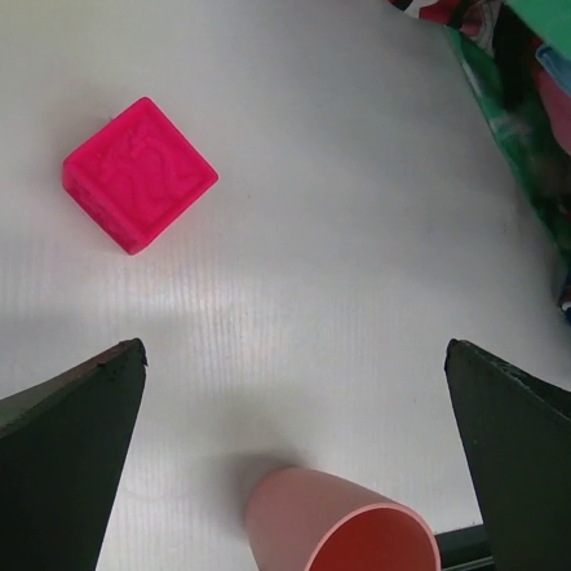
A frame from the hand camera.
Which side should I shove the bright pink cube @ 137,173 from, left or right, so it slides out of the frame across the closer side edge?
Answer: right
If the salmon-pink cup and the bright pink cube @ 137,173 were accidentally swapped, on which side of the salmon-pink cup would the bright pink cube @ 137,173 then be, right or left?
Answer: right
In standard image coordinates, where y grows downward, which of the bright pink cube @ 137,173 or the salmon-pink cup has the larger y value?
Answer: the salmon-pink cup
